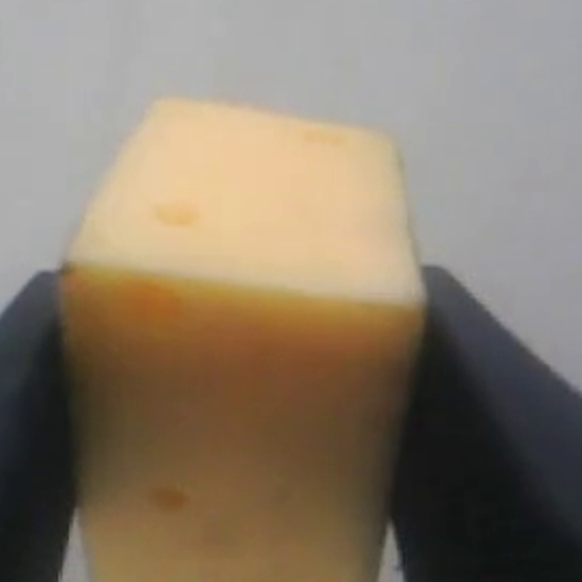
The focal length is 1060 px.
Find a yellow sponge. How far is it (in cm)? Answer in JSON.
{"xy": [240, 494], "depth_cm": 10.8}
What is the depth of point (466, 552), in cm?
6.8
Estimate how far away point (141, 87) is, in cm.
24.1
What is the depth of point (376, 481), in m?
0.079
